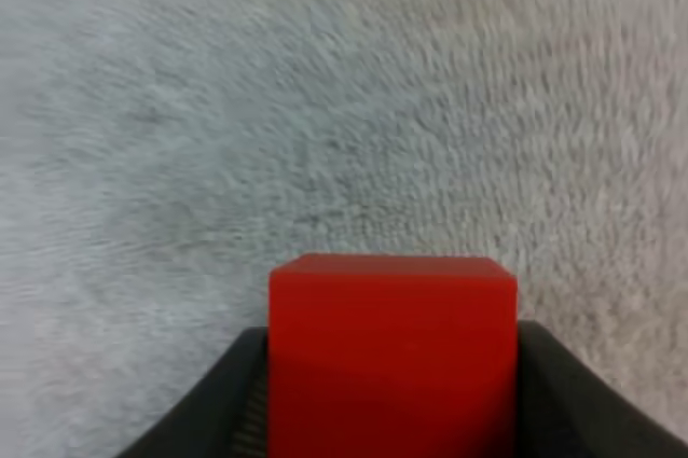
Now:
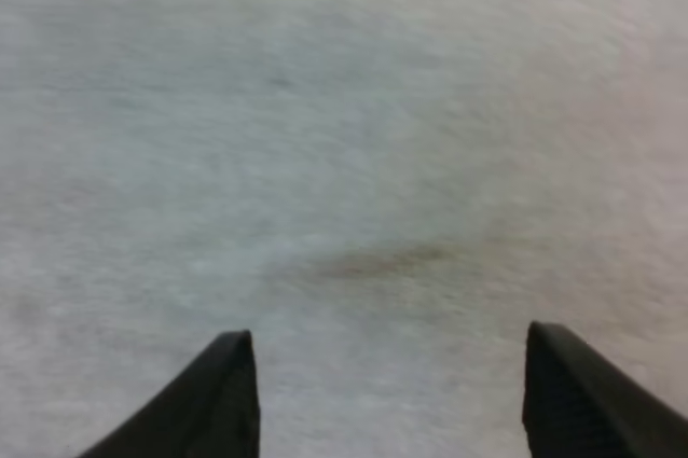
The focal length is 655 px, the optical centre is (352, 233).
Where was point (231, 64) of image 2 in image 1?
[66, 100]
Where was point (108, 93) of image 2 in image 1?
out of view
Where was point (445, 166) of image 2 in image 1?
[539, 242]
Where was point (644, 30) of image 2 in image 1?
out of view
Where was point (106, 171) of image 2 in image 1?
out of view
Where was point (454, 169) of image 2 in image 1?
[557, 245]
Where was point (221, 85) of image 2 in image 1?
[58, 150]
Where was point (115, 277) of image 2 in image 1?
out of view
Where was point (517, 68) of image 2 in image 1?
out of view
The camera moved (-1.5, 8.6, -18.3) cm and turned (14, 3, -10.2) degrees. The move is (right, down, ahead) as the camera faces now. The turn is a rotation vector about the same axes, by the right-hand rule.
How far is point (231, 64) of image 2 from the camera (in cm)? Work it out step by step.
In image 1: (66, 100)
Lens distortion: small
Without the rotation = (66, 100) rotated by (-14, -3, 10.2) degrees = (47, 209)
Parallax in x = 47 - 231 = -184 px
Pixels from centre = 47 - 352 = -305 px
Depth = (focal length * move right - pixels from centre * move ahead) / parallax = (655 * (-1.5) - (-305) * (-18.3)) / (-184) = (-982.5 - 5581.5) / (-184) = -6564 / (-184) = 35.7 cm
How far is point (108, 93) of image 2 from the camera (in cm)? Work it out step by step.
In image 1: out of view, so can't triangulate
Estimated depth: about 35.3 cm
